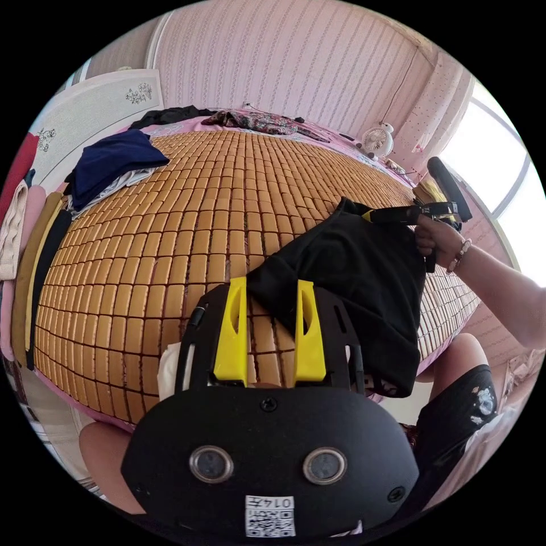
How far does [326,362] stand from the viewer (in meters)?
0.065

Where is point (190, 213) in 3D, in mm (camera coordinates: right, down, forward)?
(-122, -91, 200)

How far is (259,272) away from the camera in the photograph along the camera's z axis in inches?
6.92

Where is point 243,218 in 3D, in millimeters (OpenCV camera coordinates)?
(-46, -84, 217)

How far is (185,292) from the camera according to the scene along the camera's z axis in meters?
0.152

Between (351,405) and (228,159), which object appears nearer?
(351,405)

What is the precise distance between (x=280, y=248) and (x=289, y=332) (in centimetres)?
10.6

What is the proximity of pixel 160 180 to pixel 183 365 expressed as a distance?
0.343 metres

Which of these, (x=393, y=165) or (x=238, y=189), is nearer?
(x=238, y=189)

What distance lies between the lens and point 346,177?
421mm

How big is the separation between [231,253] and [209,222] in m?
0.061

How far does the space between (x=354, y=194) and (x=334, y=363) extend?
0.439 metres

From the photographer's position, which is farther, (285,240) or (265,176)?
(265,176)

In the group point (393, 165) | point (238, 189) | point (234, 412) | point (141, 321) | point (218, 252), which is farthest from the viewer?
point (393, 165)

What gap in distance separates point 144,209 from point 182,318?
19.4 centimetres

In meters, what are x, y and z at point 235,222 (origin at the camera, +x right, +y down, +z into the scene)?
(-0.056, -0.076, 0.208)

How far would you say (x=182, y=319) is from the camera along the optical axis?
0.137 m

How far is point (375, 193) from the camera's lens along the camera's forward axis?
42.0 cm

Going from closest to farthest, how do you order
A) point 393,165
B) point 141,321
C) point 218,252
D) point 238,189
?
point 141,321
point 218,252
point 238,189
point 393,165

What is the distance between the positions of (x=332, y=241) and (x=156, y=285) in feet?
0.752

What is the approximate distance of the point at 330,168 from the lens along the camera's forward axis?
416 mm

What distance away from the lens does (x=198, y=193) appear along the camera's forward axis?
0.745 ft

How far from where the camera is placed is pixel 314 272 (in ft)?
0.644
